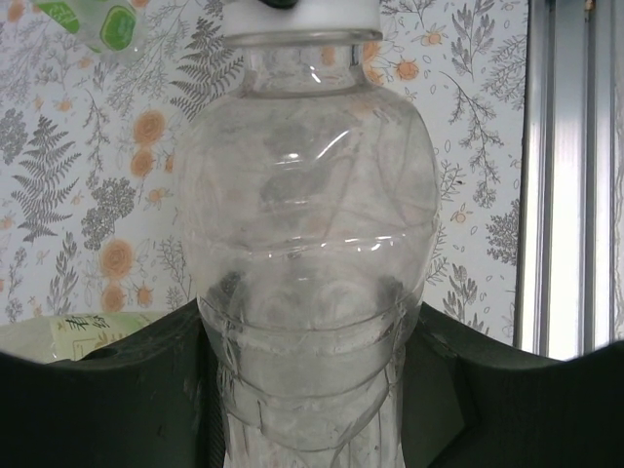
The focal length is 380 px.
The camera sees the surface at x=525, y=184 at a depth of 309 millimetres.
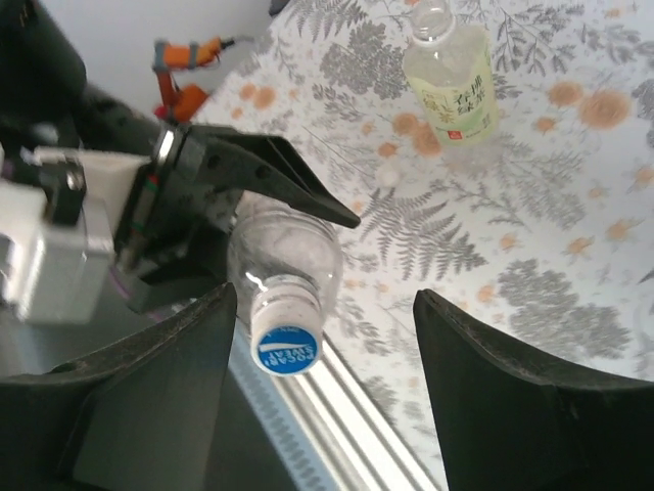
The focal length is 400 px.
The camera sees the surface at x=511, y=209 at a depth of 420 millimetres.
